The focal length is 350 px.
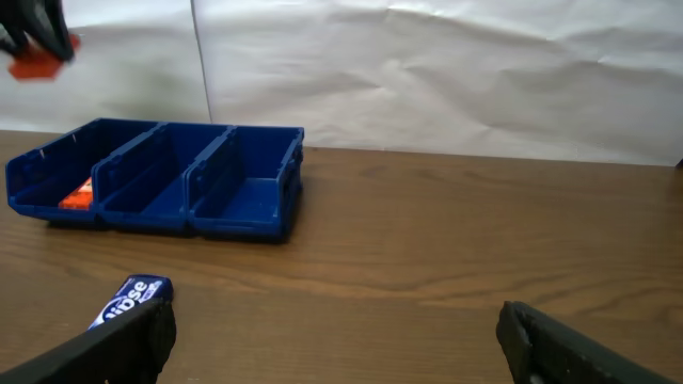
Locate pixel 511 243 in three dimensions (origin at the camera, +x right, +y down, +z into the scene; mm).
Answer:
(197, 55, 398)

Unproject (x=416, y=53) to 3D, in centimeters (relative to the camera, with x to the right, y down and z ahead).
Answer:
(11.7, -21.4, 52.7)

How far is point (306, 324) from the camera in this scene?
0.30 meters

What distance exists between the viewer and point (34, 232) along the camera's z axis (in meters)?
0.40

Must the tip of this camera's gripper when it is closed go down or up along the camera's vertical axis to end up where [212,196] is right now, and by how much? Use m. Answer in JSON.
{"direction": "up", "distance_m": 0.029}

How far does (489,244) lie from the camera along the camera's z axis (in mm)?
395

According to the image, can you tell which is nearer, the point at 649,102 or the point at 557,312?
the point at 557,312

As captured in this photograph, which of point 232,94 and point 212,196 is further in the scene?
point 232,94

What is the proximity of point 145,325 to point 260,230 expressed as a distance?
0.28m

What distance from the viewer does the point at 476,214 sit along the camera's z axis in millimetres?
448

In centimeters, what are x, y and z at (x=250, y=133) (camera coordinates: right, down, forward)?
(-12.2, -8.5, 47.9)

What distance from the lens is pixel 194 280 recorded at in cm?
34.0

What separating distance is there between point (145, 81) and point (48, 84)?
18.9 centimetres

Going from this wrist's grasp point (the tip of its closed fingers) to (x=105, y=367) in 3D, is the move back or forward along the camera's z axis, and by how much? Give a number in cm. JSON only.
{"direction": "back", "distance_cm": 3.0}

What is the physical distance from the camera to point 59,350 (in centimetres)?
6.5

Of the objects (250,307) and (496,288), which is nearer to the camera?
(250,307)

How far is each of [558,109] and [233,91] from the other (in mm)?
527

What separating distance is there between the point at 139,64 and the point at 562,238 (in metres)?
0.67

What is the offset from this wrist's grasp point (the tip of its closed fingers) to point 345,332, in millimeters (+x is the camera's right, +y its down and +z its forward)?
(4, 84, 191)

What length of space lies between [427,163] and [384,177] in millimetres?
90

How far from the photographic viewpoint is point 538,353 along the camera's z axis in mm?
83

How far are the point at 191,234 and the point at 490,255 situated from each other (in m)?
0.34

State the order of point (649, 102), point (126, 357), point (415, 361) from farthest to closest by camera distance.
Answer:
point (649, 102) → point (415, 361) → point (126, 357)

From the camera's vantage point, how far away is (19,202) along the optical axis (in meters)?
0.38

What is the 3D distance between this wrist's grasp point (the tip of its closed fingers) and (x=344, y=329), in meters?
0.21

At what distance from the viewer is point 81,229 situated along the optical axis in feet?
1.32

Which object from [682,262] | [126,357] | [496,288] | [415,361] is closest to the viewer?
[126,357]
